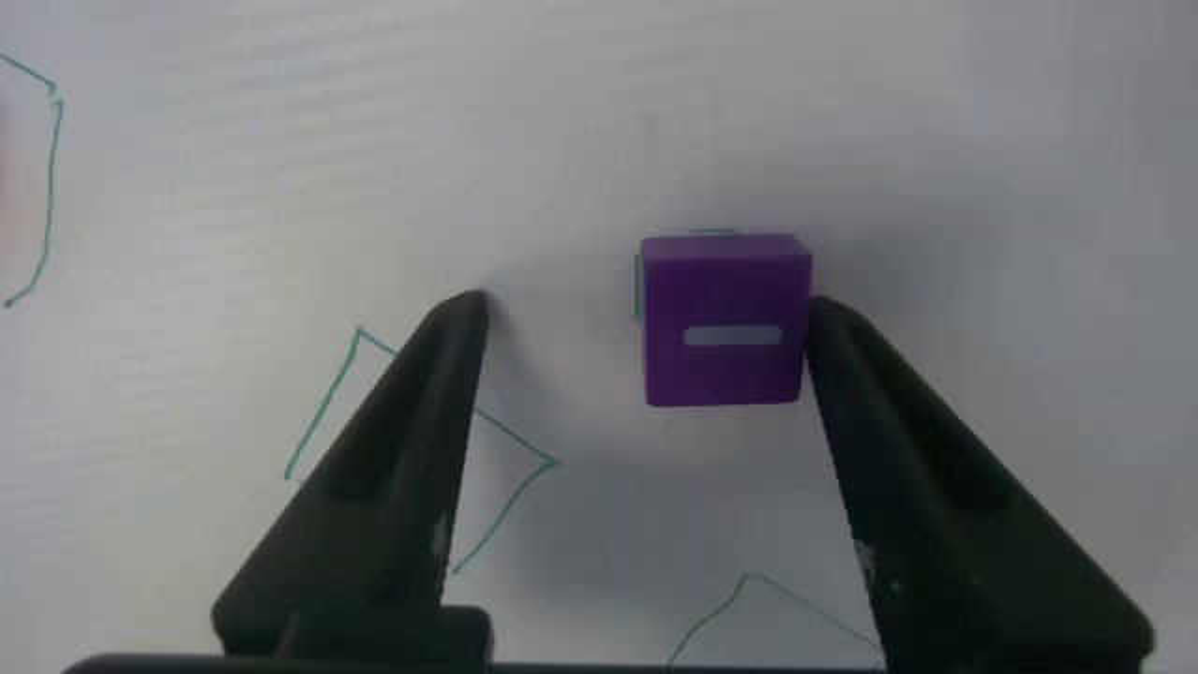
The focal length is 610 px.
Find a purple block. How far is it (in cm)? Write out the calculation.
Pixel: (725, 283)
Opposite edges: (644, 322), (807, 317)
Size in the image = √((807 - 644)² + (322 - 317)²) = 163 px
Physical size ≈ 2.9 cm
Distance from the camera = focal length · physical size / size in the image = 610 · 2.9 / 163 = 10.9 cm
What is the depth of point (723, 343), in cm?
11.2
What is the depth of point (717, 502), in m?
0.146
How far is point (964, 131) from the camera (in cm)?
11.1
